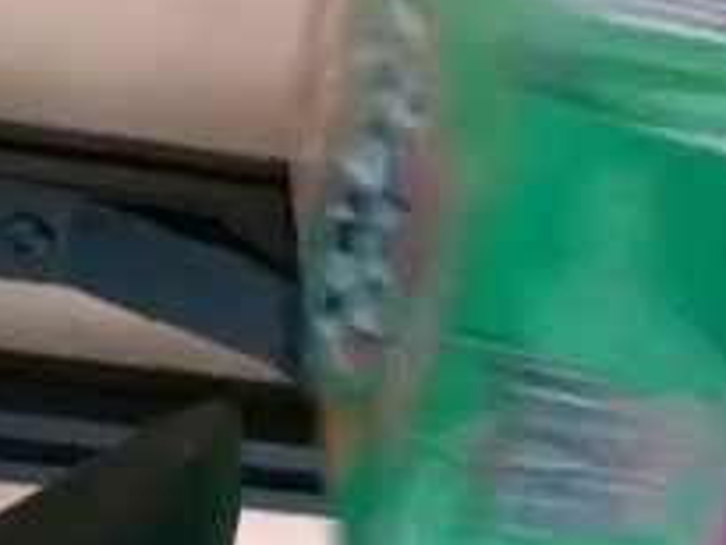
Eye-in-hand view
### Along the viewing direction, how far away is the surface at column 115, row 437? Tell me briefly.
The distance between the lens and the surface at column 115, row 437 is 24.0 cm.

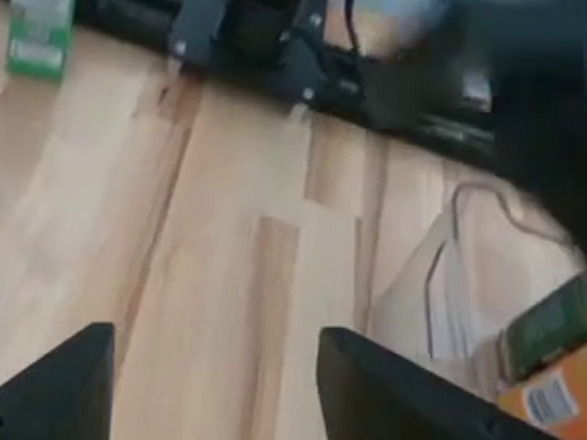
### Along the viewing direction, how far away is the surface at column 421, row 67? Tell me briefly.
The distance between the lens and the surface at column 421, row 67 is 17.3 cm.

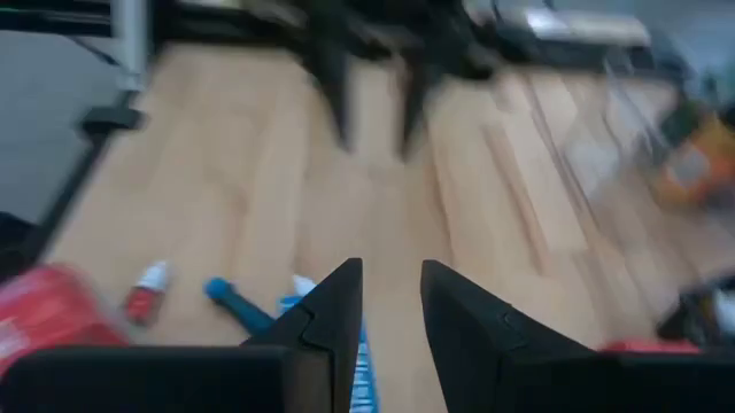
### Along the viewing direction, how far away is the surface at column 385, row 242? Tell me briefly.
The distance between the lens and the surface at column 385, row 242 is 33.2 cm.

